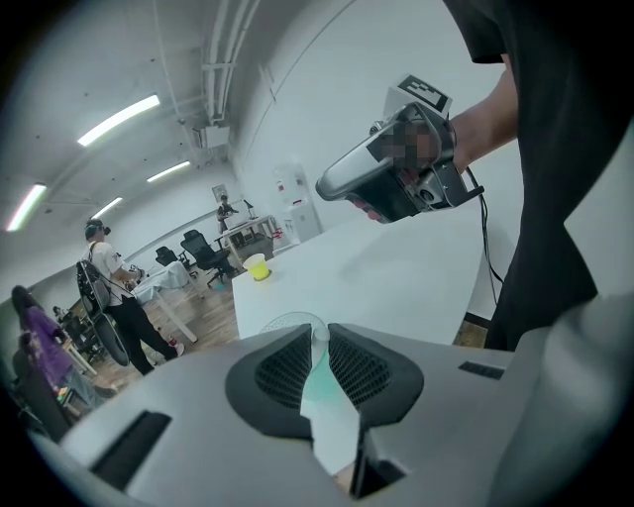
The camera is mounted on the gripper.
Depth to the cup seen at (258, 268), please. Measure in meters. ~0.446m.
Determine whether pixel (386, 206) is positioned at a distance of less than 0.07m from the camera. Nope.
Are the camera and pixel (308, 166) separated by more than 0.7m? Yep.
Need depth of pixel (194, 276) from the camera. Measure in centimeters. ~320.4cm.
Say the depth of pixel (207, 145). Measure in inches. ~96.6in.
